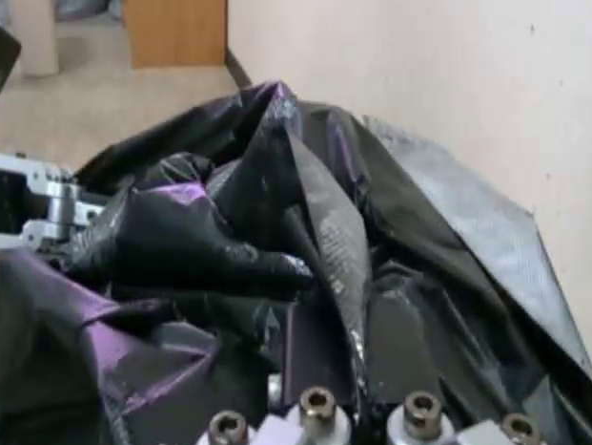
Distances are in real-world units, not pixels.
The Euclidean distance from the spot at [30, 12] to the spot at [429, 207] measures 64.6 in.
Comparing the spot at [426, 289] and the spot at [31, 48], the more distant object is the spot at [31, 48].
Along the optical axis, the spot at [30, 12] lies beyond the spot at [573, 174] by 40.1 in.
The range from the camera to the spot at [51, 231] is 10.3 in.
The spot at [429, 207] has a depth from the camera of 5.9 in.
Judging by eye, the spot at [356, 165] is 6.1 in from the camera.
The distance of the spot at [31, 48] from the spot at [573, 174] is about 61.8 in.
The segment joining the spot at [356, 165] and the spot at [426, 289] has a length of 1.7 in.
